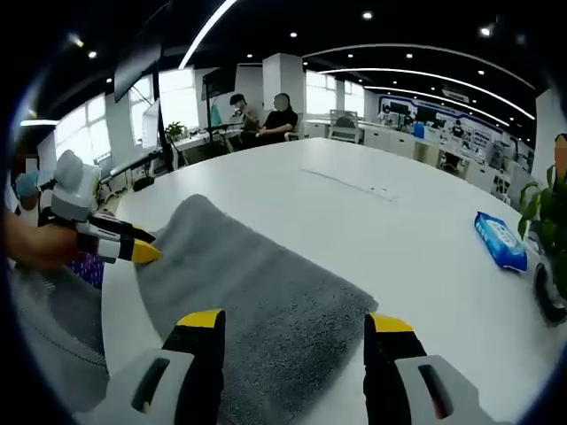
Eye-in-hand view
From the lens, the spot at 380,209 is about 34.0 centimetres away.
Out of the spot at 163,281 and the table at pixel 328,199, the one further from the camera is the table at pixel 328,199.
The distance from the camera to the towel at pixel 266,305 is 16.5 centimetres.
